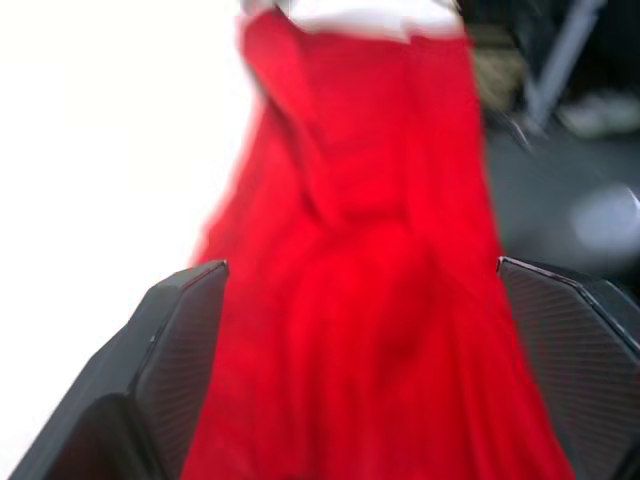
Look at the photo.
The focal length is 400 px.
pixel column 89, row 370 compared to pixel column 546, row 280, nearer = pixel column 89, row 370
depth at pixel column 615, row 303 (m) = 0.069
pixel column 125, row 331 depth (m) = 0.067
